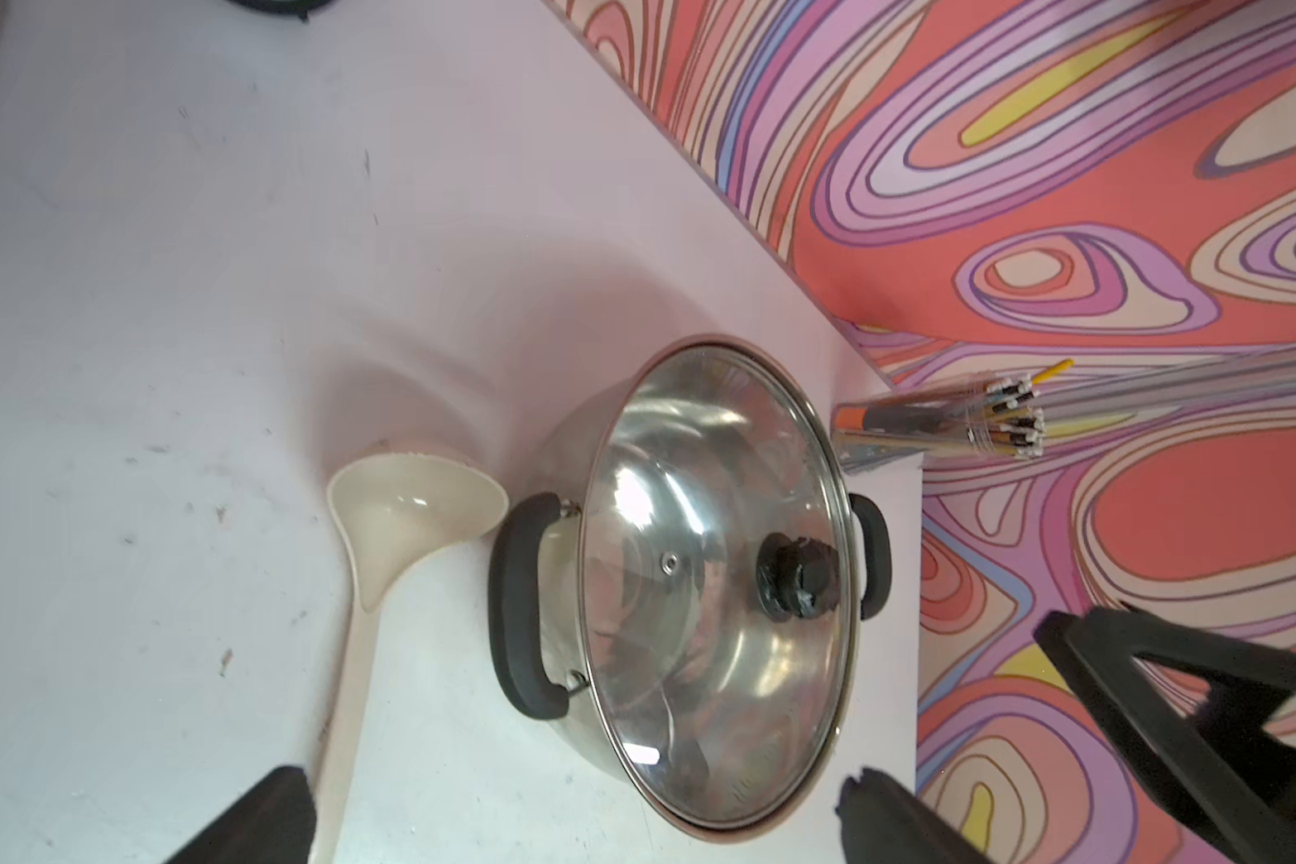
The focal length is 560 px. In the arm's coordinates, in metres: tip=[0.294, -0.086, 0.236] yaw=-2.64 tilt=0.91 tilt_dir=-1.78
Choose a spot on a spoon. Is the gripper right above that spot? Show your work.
Spoon: at (412, 501)
Spot straight below the gripper: (276, 668)
Offset right in the image ≈ 0.058 m
Offset up in the image ≈ 0.079 m
Image right, in the arm's axes = (cos(yaw), sin(yaw)) = (cos(-2.64), sin(-2.64)) = (-0.877, -0.481)
Image up, in the arm's axes = (-sin(yaw), cos(yaw)) = (0.481, -0.877)
Move = offset right * image right + offset up * image up = 0.058 * (-0.877, -0.481) + 0.079 * (0.481, -0.877) = (-0.013, -0.097) m
New position = tip + move = (0.294, -0.086) + (-0.013, -0.097) = (0.281, -0.183) m
Distance to move = sqrt((-0.013)^2 + (-0.097)^2) = 0.098 m
Lined up (within 0.02 m)? 0.098 >= 0.02, so no
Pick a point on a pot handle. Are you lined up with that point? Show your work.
Pot handle: at (539, 698)
Spot straight below the gripper: (276, 668)
Offset right in the image ≈ 0.065 m
Offset up in the image ≈ -0.005 m
Image right, in the arm's axes = (cos(yaw), sin(yaw)) = (cos(-2.64), sin(-2.64)) = (-0.877, -0.481)
Image up, in the arm's axes = (-sin(yaw), cos(yaw)) = (0.481, -0.877)
Move = offset right * image right + offset up * image up = 0.065 * (-0.877, -0.481) + (-0.005) * (0.481, -0.877) = (-0.059, -0.027) m
New position = tip + move = (0.294, -0.086) + (-0.059, -0.027) = (0.235, -0.113) m
Distance to move = sqrt((-0.059)^2 + (-0.027)^2) = 0.065 m
Lined up (within 0.02 m)? 0.065 >= 0.02, so no
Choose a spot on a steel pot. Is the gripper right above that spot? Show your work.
Steel pot: at (677, 597)
Spot straight below the gripper: (276, 668)
Offset right in the image ≈ 0.284 m
Offset up in the image ≈ 0.029 m
Image right, in the arm's axes = (cos(yaw), sin(yaw)) = (cos(-2.64), sin(-2.64)) = (-0.877, -0.481)
Image up, in the arm's axes = (-sin(yaw), cos(yaw)) = (0.481, -0.877)
Move = offset right * image right + offset up * image up = 0.284 * (-0.877, -0.481) + 0.029 * (0.481, -0.877) = (-0.235, -0.162) m
New position = tip + move = (0.294, -0.086) + (-0.235, -0.162) = (0.059, -0.248) m
Distance to move = sqrt((-0.235)^2 + (-0.162)^2) = 0.285 m
Lined up (within 0.02 m)? 0.285 >= 0.02, so no
